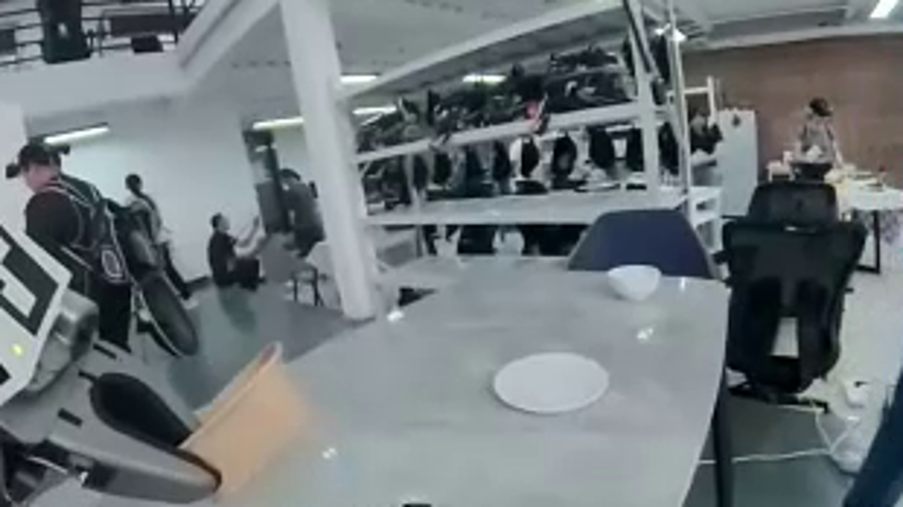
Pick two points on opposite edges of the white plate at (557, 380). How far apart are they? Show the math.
Physical span ≈ 15.6 cm
Opposite edges: (493, 383), (607, 383)
Apparent span = 607 - 493 = 114 px
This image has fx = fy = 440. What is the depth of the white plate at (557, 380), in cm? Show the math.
Distance from the camera = focal length · physical span / apparent span = 440 · 15.6 / 114 = 60.2 cm
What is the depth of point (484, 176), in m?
2.949
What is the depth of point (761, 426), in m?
1.334
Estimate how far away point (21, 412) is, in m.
0.170
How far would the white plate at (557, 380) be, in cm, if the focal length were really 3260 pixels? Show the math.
Distance from the camera = focal length · physical span / apparent span = 3260 · 15.6 / 114 = 446.1 cm
